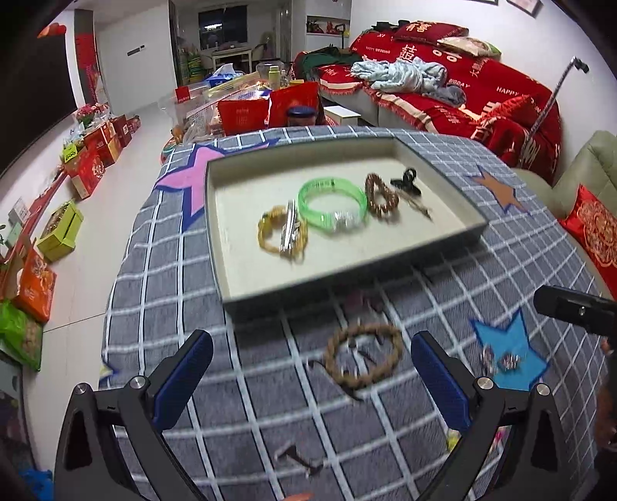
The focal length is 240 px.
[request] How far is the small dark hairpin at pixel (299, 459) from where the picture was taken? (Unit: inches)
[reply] 4.6 inches
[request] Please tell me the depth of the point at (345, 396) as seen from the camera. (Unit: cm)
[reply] 14.6 centimetres
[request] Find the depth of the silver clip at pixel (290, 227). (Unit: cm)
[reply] 22.6 centimetres
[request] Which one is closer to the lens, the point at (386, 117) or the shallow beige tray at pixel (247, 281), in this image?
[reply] The shallow beige tray at pixel (247, 281)
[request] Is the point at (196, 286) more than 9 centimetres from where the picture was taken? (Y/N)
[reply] Y
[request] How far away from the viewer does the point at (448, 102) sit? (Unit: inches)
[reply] 43.2 inches
